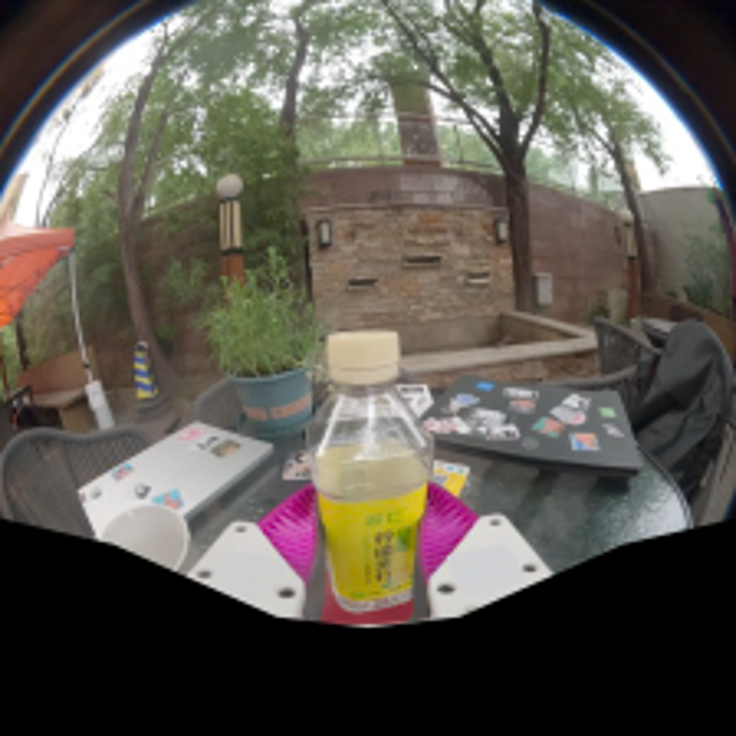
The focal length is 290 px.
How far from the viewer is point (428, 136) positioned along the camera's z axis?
2.78 meters

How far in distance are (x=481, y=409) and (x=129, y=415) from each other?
10.732 ft

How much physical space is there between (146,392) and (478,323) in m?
3.96

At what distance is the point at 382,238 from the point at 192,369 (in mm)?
2718

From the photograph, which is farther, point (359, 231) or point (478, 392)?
point (359, 231)

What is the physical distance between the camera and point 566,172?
9.960 ft

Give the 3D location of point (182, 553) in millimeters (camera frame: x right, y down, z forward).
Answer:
(-138, 138, 139)

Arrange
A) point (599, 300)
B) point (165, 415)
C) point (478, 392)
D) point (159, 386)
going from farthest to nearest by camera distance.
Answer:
point (599, 300) → point (159, 386) → point (165, 415) → point (478, 392)

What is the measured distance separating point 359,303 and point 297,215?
1.24m

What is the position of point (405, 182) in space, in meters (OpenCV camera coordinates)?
(0.437, -2.238, 2.954)

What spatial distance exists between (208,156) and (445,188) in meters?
2.83

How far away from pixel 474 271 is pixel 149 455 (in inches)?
144.11

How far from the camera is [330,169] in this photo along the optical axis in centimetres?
277.9

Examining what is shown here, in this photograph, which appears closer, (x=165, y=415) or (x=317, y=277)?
(x=165, y=415)

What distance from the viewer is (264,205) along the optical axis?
226.8 cm

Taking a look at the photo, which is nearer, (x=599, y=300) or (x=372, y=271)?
(x=372, y=271)

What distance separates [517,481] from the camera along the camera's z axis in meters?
0.29

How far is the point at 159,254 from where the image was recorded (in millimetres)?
2411

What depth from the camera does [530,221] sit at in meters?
3.29

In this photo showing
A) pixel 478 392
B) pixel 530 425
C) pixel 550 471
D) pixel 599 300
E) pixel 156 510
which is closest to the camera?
pixel 156 510

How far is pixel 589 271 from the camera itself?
12.021ft

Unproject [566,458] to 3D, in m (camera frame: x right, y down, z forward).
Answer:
(0.249, 0.116, 0.285)

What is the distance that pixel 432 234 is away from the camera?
3.11 m
